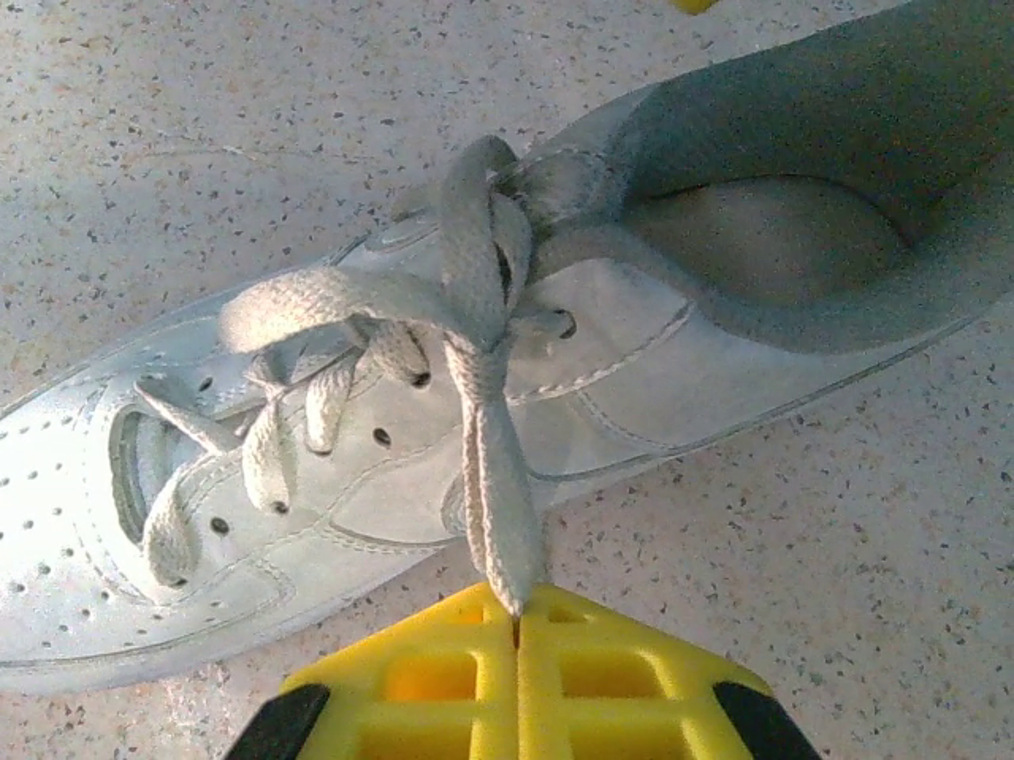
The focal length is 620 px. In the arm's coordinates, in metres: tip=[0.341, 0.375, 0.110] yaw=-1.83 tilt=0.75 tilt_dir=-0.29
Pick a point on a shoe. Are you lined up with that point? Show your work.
Shoe: at (365, 420)
Spot straight below the gripper: (506, 594)
Error right in the picture ≈ -0.027 m
Error up in the picture ≈ 0.033 m
Picture right, in the arm's axes = (cos(yaw), sin(yaw)) = (cos(-1.83), sin(-1.83)) = (-0.256, -0.967)
Picture up, in the arm's axes = (-sin(yaw), cos(yaw)) = (0.967, -0.256)
Move = error right * picture right + error up * picture up = -0.027 * (-0.256, -0.967) + 0.033 * (0.967, -0.256) = (0.039, 0.018) m
Goal = tip + move = (0.341, 0.375) + (0.039, 0.018) = (0.380, 0.393) m
Length of the move = sqrt(0.039^2 + 0.018^2) = 0.043 m
Lined up (within 0.02 m)? 0.043 >= 0.02, so no
